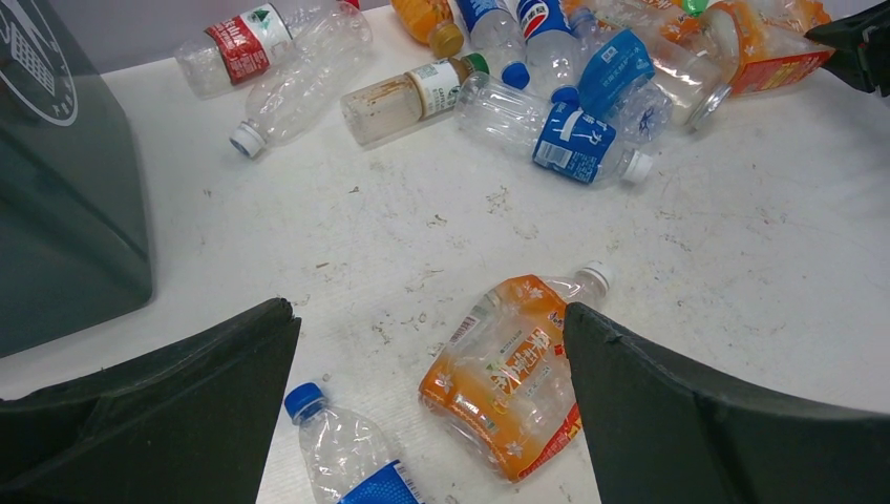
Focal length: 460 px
Question: Tracing a straight line with your finger from the squashed orange bottle at [509, 378] toward the blue-capped bottle at [341, 452], do you move right or left?
Answer: left

Question: Looking from the camera, where would a wedge on the squashed orange bottle at [509, 378] stop it from drifting sideways into the blue-capped bottle at [341, 452], left or right?
Answer: left

